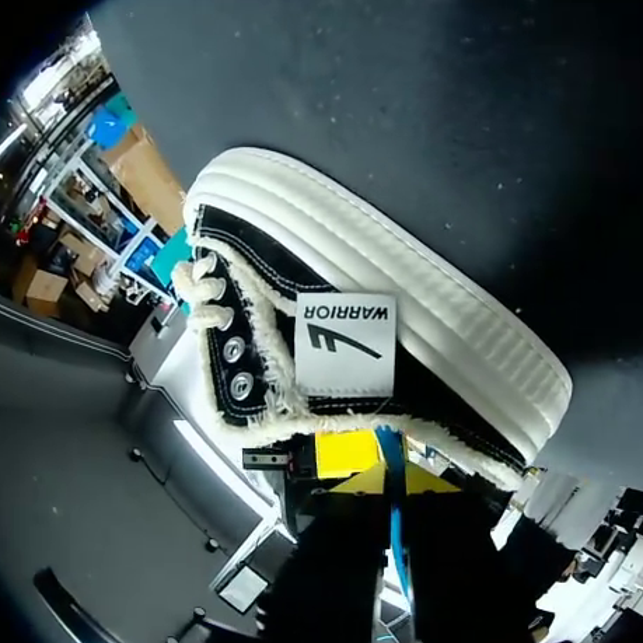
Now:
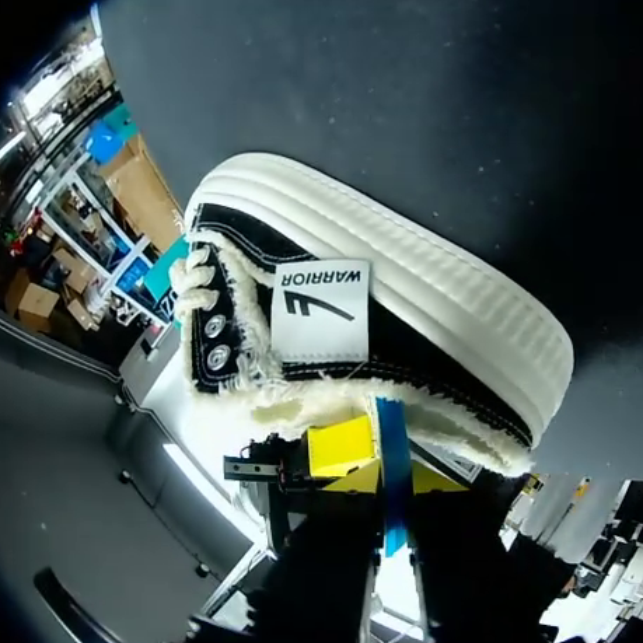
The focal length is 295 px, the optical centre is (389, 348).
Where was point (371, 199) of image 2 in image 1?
[392, 222]
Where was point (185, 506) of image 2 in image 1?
[195, 482]
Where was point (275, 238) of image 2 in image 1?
[290, 261]
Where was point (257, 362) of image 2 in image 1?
[283, 397]
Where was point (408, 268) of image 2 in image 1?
[430, 305]
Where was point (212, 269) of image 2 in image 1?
[222, 282]
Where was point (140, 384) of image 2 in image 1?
[151, 362]
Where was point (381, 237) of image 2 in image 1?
[404, 270]
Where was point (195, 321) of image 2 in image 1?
[211, 341]
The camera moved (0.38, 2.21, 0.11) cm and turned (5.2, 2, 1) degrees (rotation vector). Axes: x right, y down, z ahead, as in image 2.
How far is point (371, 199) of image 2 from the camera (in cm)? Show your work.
Same point in image 1: (392, 222)
Lens distortion: too large to triangulate
Depth by eye ≈ 11.0 cm
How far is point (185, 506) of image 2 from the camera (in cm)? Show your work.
Same point in image 1: (195, 482)
Lens distortion: too large to triangulate
Depth by eye ≈ 200.6 cm
